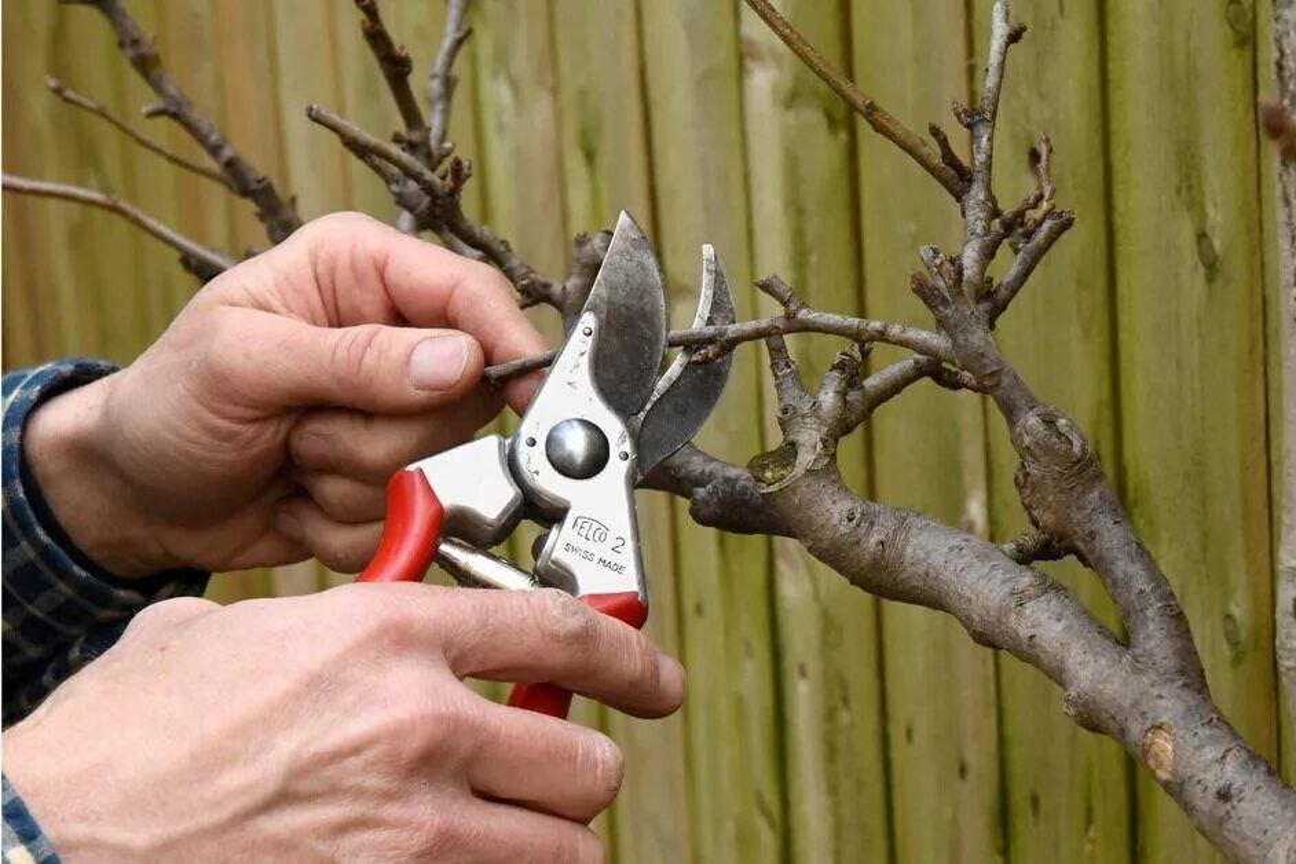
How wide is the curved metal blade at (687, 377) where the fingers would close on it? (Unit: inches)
~0.7 in.
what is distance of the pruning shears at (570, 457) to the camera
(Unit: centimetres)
~66.7 cm.
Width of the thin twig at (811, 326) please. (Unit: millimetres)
~6 mm.
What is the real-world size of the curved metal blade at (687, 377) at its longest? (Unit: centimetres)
~6.8 cm.
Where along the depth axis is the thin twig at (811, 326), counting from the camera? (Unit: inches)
~24.4 in.
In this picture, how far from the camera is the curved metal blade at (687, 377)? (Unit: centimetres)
~68.8 cm.
